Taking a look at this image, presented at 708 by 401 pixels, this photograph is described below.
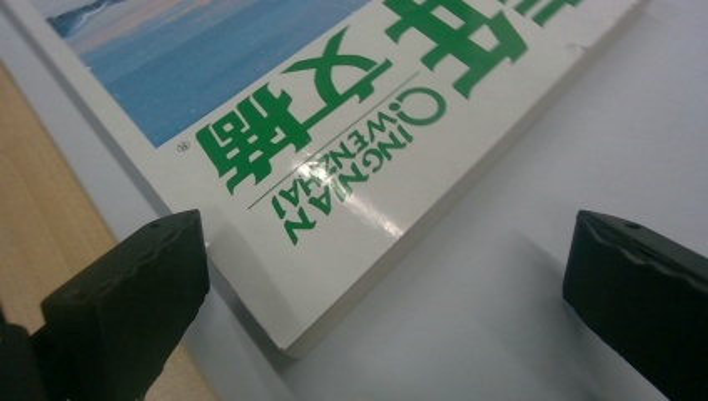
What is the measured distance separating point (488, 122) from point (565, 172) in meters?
0.039

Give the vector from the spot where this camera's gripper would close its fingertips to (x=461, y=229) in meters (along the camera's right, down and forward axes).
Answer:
(0.026, 0.003, 0.003)

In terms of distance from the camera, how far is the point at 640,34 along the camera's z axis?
0.144 meters

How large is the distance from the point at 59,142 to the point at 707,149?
0.756ft

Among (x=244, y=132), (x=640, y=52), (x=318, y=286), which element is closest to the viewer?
(x=318, y=286)

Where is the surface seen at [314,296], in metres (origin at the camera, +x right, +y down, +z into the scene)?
(-0.009, 0.023, 0.086)

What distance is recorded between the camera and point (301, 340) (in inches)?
3.37

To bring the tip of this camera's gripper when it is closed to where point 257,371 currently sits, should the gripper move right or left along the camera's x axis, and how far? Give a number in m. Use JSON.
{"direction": "left", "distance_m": 0.035}

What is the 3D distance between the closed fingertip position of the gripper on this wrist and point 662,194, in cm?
8.8

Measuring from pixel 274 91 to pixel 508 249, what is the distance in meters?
0.088

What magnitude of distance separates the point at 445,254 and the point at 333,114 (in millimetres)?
55

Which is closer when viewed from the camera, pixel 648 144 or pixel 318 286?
pixel 318 286

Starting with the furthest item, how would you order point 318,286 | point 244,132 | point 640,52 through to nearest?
1. point 640,52
2. point 244,132
3. point 318,286

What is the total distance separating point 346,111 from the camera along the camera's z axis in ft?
0.366

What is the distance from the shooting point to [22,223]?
0.422 feet

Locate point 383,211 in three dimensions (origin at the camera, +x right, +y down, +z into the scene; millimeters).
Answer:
(9, 3, 108)

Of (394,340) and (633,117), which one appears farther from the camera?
(633,117)

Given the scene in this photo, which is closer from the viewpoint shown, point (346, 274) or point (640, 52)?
point (346, 274)

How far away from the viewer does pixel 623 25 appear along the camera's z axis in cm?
14.2

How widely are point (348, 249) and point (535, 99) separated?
0.236 ft

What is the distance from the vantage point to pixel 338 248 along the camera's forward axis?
9.4 cm

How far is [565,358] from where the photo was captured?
0.096m

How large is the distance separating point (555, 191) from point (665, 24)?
0.094 metres

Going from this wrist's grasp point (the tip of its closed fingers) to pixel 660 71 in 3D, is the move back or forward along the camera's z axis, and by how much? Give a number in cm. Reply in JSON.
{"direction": "forward", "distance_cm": 2.2}

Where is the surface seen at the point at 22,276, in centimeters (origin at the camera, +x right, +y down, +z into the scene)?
(-11.0, 2.5, 12.0)

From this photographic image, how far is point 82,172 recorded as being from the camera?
0.438 ft

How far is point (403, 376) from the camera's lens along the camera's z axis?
0.318 feet
